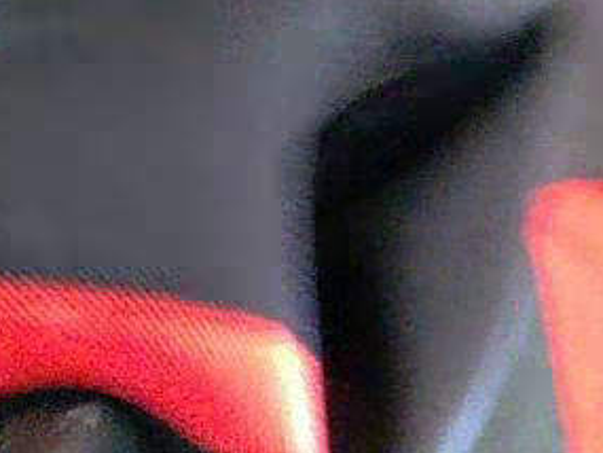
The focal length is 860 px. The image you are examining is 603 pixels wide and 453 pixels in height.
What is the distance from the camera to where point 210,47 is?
0.096 m

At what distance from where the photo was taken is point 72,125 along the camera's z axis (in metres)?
0.085

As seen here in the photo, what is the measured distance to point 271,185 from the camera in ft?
0.298

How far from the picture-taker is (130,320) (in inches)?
3.05

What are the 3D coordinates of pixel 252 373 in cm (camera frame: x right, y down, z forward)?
(-0.5, 1.4, 7.8)

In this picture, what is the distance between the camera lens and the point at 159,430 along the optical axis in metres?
0.082

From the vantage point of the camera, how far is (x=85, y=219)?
0.080 meters

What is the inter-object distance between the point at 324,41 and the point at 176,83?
29mm

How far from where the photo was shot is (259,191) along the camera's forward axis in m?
0.089

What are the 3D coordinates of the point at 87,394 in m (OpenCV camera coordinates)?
(-0.020, 0.016, 0.078)

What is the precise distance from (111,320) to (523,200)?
0.244ft

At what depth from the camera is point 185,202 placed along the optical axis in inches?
3.30

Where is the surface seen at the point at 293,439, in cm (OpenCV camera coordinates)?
(-0.1, 2.0, 8.0)

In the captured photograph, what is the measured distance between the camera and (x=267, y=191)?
90 millimetres
